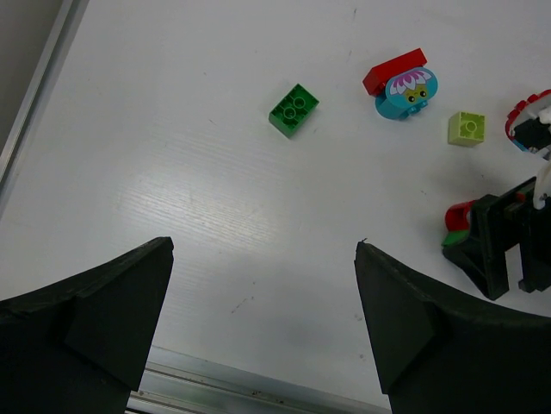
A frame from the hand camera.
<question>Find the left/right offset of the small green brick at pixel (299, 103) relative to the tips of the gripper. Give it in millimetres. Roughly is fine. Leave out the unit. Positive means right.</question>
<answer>30</answer>
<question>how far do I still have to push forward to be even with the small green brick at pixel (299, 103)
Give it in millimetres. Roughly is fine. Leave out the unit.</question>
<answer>241</answer>
